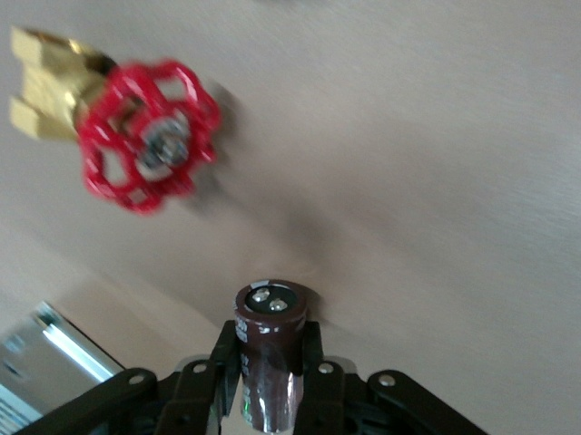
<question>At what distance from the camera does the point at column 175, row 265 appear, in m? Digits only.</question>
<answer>0.166</answer>
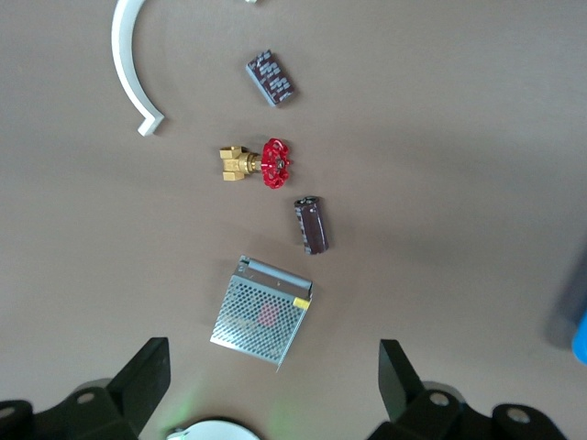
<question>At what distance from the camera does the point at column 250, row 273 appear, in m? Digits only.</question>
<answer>0.436</answer>
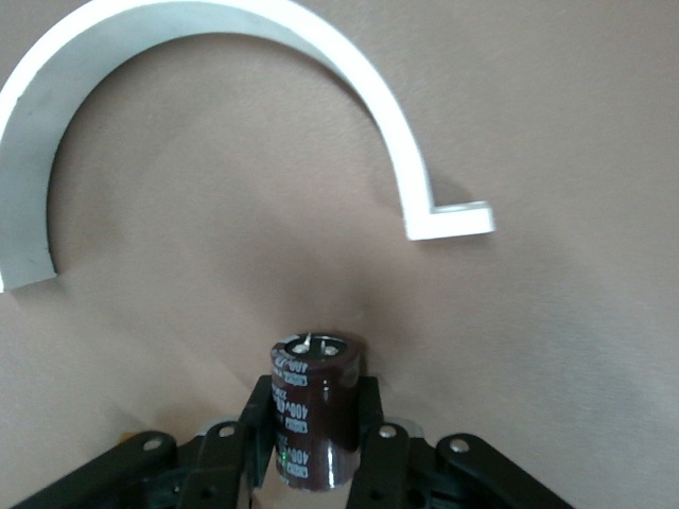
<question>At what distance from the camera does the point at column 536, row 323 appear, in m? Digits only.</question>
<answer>0.150</answer>
